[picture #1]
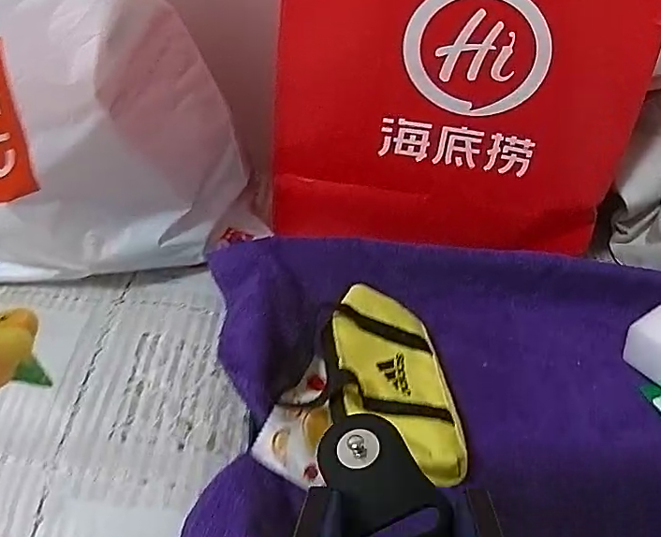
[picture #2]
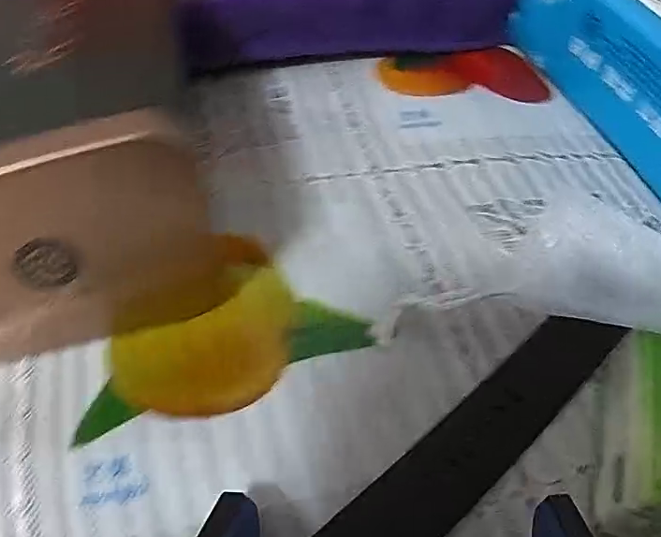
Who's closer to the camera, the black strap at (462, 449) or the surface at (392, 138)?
The black strap at (462, 449).
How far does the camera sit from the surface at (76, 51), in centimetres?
13.5 cm.
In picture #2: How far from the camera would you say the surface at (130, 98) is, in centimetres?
11.9 cm.
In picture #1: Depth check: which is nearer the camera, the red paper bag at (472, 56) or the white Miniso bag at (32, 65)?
The white Miniso bag.
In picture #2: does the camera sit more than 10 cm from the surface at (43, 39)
Yes.
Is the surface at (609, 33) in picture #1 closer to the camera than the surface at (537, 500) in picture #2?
No.
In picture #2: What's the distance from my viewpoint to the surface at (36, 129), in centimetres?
11.2 cm.
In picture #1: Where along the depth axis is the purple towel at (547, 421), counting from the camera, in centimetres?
29.3 cm.
